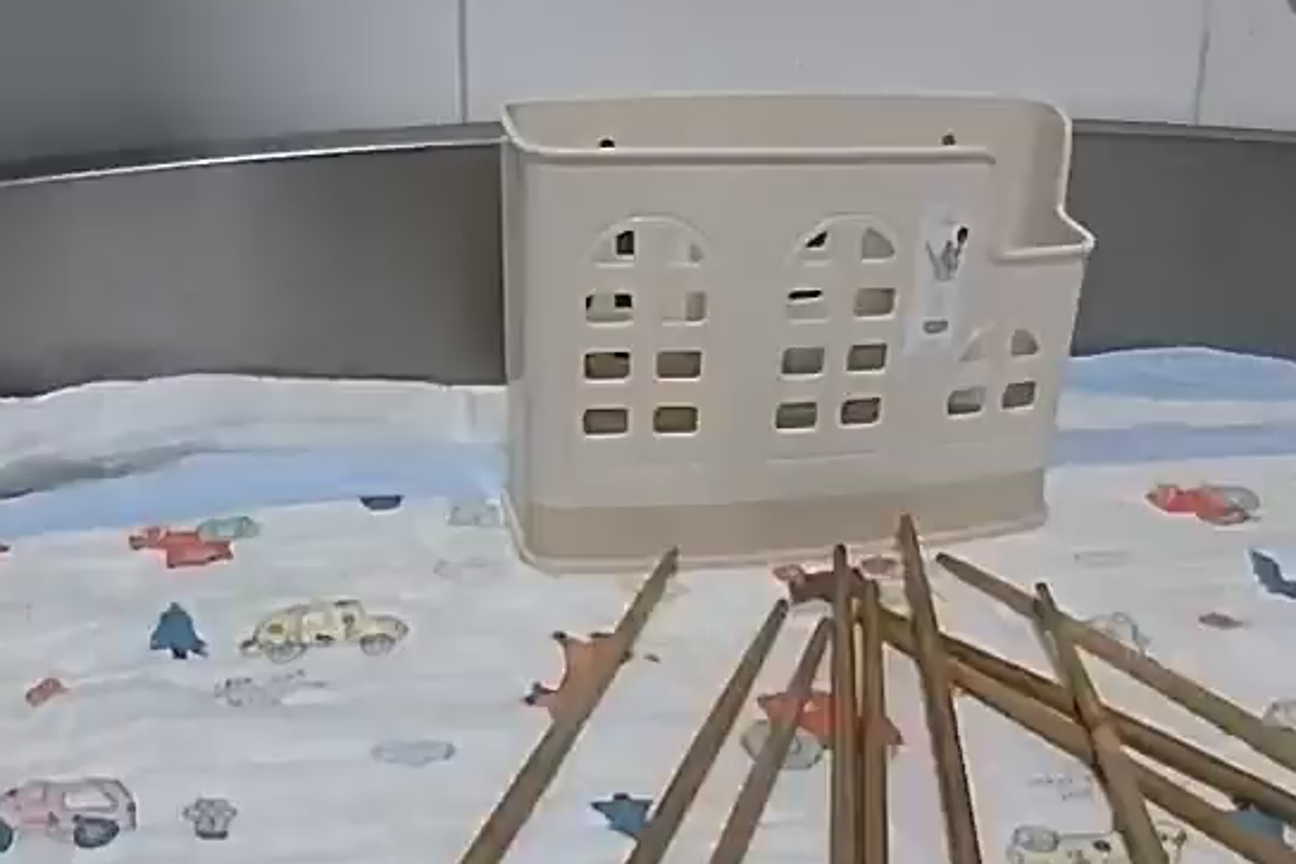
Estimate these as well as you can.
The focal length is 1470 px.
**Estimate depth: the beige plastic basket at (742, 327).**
442 mm

